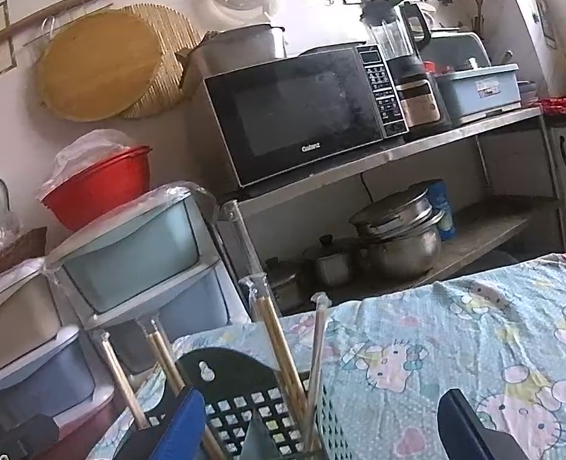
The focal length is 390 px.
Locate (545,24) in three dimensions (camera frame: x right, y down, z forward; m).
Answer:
(1.163, -1.038, 1.315)

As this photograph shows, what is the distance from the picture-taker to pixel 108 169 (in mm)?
758

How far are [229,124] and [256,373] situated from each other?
626 millimetres

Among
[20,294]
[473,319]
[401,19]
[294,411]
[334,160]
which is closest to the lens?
[294,411]

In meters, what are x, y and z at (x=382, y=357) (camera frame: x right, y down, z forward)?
(0.123, 0.158, 0.452)

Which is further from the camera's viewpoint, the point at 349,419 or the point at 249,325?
the point at 249,325

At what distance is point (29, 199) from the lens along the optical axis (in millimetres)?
960

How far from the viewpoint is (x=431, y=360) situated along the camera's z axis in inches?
16.01

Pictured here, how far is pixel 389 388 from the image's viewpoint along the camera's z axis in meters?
0.387

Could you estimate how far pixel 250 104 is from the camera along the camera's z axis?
814 mm

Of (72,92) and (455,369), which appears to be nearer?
(455,369)

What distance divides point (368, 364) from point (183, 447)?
39.2cm

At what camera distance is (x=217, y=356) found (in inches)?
10.97

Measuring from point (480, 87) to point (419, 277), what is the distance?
0.688m

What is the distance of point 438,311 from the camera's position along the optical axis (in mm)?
508

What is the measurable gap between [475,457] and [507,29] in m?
1.857

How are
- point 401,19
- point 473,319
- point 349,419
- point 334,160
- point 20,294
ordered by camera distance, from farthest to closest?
1. point 401,19
2. point 334,160
3. point 20,294
4. point 473,319
5. point 349,419

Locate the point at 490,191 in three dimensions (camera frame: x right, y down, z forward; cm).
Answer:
(89.7, -19.9, 152.3)

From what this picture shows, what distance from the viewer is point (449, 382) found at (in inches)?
13.92

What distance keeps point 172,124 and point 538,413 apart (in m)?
1.115

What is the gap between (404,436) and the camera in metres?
0.307

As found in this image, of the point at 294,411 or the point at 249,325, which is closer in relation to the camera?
the point at 294,411

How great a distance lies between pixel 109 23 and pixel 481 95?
1.192m
